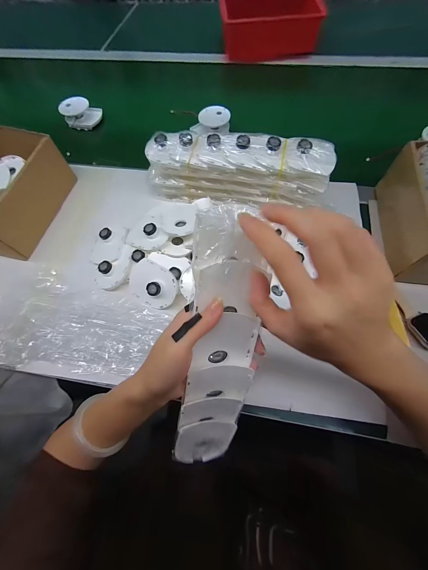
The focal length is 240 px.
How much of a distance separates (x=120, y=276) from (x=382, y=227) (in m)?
0.418

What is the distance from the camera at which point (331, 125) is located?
665mm

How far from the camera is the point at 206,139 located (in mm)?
337

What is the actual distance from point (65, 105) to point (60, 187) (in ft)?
0.777

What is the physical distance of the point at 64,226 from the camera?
42.4 cm

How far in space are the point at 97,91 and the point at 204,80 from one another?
80.6cm

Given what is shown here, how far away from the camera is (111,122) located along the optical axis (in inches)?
77.05

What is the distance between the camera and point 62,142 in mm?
1773

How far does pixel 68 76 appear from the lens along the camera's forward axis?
1.636 metres

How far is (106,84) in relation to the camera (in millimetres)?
1796

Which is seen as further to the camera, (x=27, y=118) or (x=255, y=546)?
(x=27, y=118)

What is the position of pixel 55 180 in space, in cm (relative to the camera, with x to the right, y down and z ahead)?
(-27.8, -18.2, 41.9)

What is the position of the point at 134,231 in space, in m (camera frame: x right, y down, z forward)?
(-0.126, -0.085, 0.381)

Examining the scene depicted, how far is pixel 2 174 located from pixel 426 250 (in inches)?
26.08

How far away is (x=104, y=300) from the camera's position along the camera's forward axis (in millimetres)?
361

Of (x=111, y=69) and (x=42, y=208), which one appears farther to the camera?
(x=111, y=69)

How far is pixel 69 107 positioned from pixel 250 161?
0.469m

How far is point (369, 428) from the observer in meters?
0.284

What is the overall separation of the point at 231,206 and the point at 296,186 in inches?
8.85

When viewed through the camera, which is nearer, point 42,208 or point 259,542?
point 259,542

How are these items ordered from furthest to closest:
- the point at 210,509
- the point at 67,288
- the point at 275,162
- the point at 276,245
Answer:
the point at 67,288, the point at 275,162, the point at 210,509, the point at 276,245

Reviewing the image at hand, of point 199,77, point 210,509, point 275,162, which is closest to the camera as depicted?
point 210,509

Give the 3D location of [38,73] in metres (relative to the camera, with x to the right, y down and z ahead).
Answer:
(-1.107, -1.337, 1.509)
